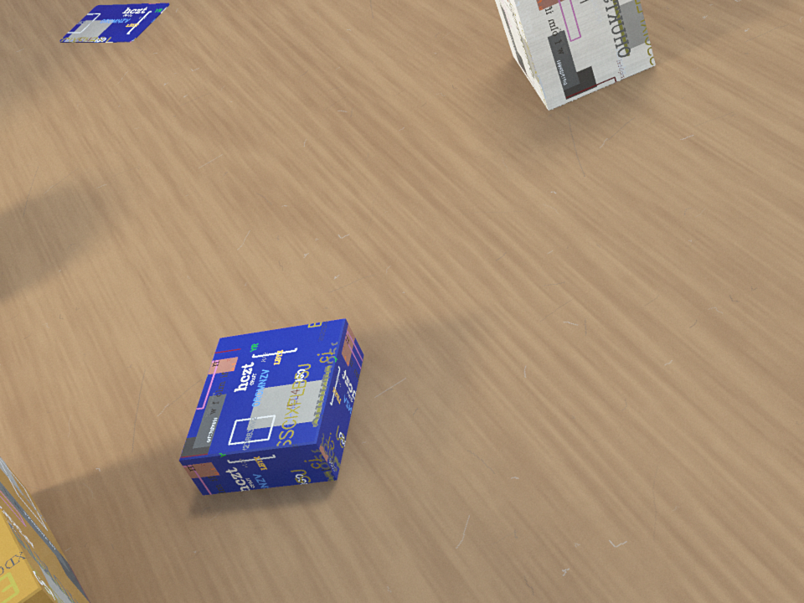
(1) Say which is nearer to the lens: the surface at 28,477 or the card at pixel 115,23.
Solution: surface at 28,477
(2) how far is it the box at pixel 275,409 to the card at pixel 115,23
[meters] Just the number.
Solution: 0.555
(3) What's the distance from my viewpoint to the surface at 79,357? [meters] Just the number.
Solution: 0.714
